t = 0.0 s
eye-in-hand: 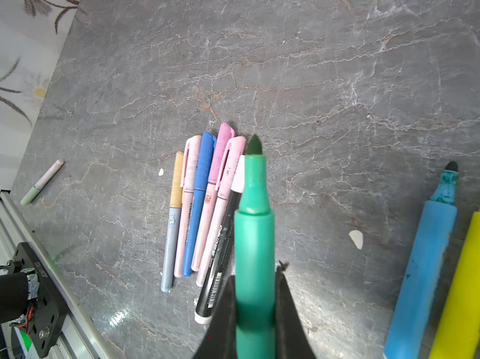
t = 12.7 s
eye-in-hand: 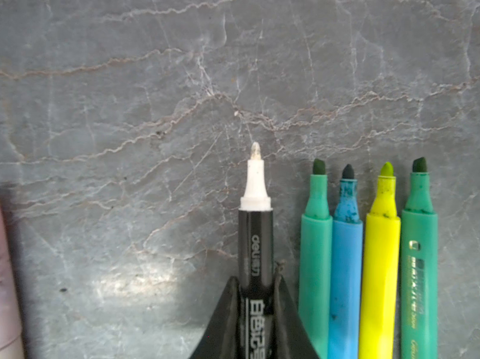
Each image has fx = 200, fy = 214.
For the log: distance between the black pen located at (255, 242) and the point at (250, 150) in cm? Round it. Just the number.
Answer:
4
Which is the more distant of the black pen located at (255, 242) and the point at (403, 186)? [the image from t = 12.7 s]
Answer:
point at (403, 186)
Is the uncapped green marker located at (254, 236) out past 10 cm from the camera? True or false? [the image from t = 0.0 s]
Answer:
False
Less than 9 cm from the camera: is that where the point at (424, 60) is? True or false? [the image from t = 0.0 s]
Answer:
False
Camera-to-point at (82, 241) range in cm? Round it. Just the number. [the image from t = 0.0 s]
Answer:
32
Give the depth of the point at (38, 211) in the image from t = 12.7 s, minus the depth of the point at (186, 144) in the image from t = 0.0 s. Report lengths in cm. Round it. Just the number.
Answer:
-13
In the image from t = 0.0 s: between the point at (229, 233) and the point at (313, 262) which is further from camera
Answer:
point at (229, 233)
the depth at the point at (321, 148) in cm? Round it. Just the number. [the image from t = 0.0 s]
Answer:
16
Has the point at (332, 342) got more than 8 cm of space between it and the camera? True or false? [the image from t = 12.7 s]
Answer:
True
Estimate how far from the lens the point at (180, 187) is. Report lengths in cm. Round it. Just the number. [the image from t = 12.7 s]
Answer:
10
